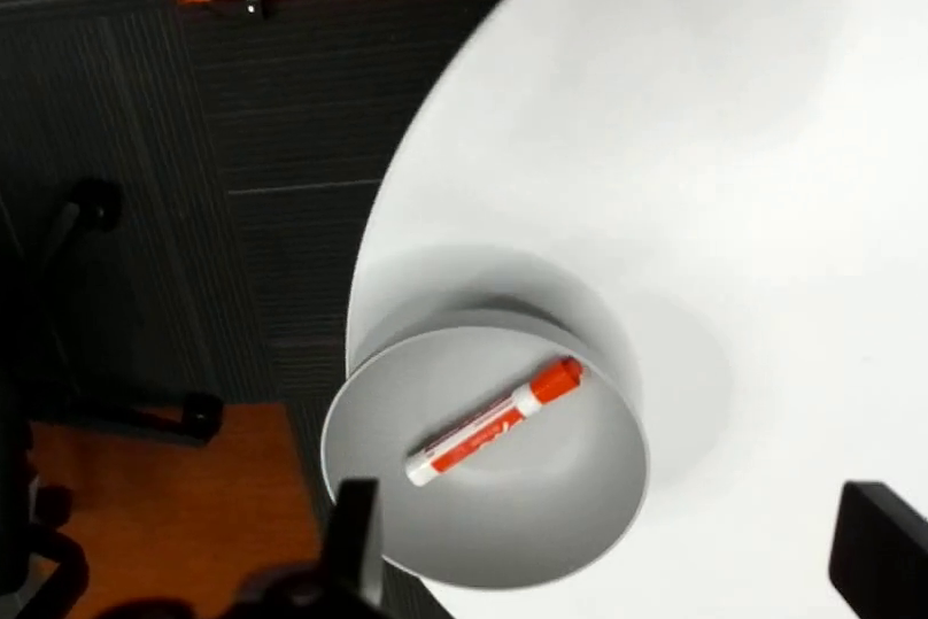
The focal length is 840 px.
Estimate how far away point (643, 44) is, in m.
0.380
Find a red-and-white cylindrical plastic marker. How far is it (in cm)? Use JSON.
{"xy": [437, 457], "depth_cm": 48.5}
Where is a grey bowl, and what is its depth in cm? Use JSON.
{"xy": [528, 509], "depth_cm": 50.2}
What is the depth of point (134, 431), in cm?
129.0
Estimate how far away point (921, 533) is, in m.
0.133
